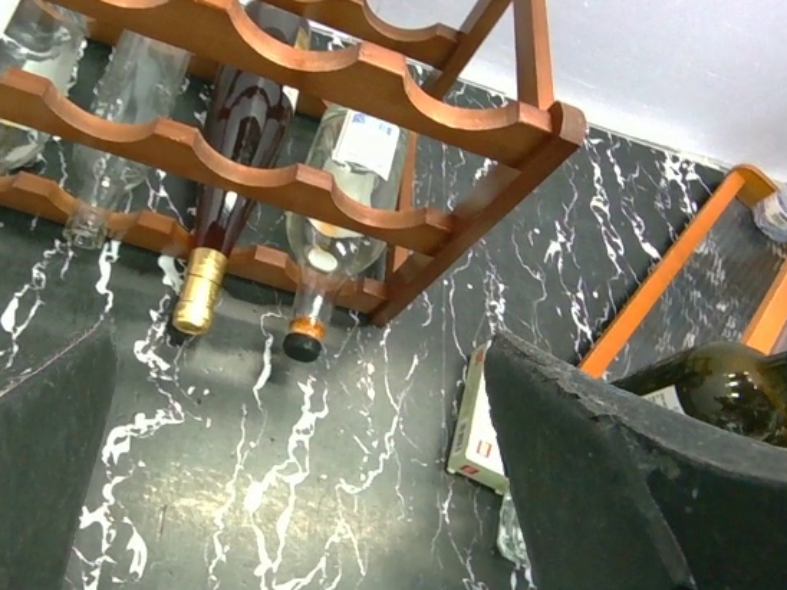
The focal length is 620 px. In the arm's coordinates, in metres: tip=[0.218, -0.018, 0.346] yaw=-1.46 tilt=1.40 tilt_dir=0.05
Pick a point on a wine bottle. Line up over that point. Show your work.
Wine bottle: pixel (252, 114)
Spot straight below the gripper: (147, 516)
Error right in the picture: about 0.043 m
Error up in the picture: about 0.316 m
Picture right, in the arm's axes = (cos(yaw), sin(yaw)) = (cos(-1.46), sin(-1.46)) = (0.111, -0.994)
Picture up, in the arm's axes = (-sin(yaw), cos(yaw)) = (0.994, 0.111)
Move = error right * picture right + error up * picture up = 0.043 * (0.111, -0.994) + 0.316 * (0.994, 0.111) = (0.319, -0.008) m
Goal = tip + move = (0.218, -0.018) + (0.319, -0.008) = (0.537, -0.026) m
Distance to move = sqrt(0.319^2 + (-0.008)^2) = 0.319 m
Lined up to begin with (within 0.02 m)? 0.319 >= 0.02, so no
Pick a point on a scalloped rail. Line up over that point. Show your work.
Scalloped rail: pixel (188, 13)
Spot straight below the gripper: (147, 516)
Error right in the picture: about -0.031 m, ignoring height (the point only appears right of the landing spot because of the viewpoint)
Error up in the picture: about 0.205 m
Picture right, in the arm's axes = (cos(yaw), sin(yaw)) = (cos(-1.46), sin(-1.46)) = (0.111, -0.994)
Picture up, in the arm's axes = (-sin(yaw), cos(yaw)) = (0.994, 0.111)
Move = error right * picture right + error up * picture up = -0.031 * (0.111, -0.994) + 0.205 * (0.994, 0.111) = (0.200, 0.054) m
Goal = tip + move = (0.218, -0.018) + (0.200, 0.054) = (0.418, 0.036) m
Distance to move = sqrt(0.200^2 + 0.054^2) = 0.207 m
Lined up to begin with (within 0.02 m)? 0.207 >= 0.02, so no
